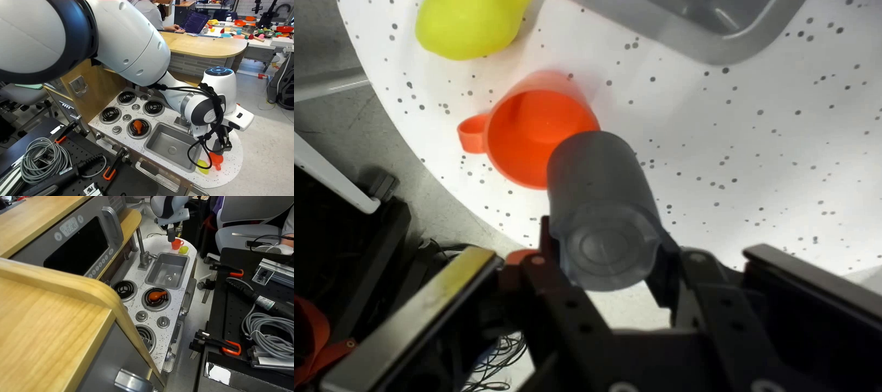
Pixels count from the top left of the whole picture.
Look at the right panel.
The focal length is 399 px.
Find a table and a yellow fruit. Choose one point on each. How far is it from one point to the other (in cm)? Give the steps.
Table: at (730, 218), depth ≈ 25.6 cm
Yellow fruit: at (468, 27), depth ≈ 17.6 cm
Offset in the image plane ≈ 17.8 cm
Depth offset = 25.6 - 17.6 = 8.0 cm
Distance = √(offset in the image plane² + depth offset²) = √(17.8² + 8.0²) = 19.5 cm
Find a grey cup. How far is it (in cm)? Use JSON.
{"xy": [596, 179], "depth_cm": 15.2}
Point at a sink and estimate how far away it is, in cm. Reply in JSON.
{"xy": [721, 49], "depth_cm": 19.8}
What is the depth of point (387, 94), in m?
0.234
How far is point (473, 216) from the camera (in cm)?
97.8
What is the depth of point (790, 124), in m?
0.218
